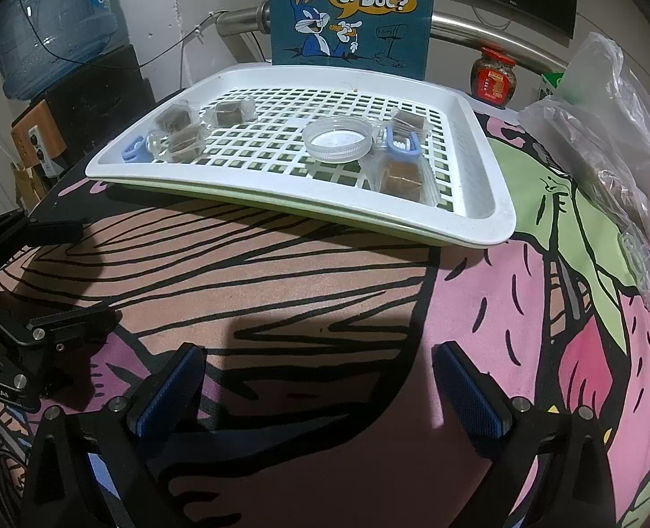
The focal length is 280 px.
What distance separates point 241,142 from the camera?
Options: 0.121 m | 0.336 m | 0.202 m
0.202 m

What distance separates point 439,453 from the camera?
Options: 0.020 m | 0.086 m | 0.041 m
0.086 m

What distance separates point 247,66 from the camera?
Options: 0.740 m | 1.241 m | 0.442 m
0.442 m

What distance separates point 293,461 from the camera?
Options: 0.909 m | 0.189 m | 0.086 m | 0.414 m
0.086 m

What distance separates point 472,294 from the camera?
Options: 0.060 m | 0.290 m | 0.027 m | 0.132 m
0.132 m

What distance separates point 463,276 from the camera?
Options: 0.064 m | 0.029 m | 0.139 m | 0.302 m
0.139 m

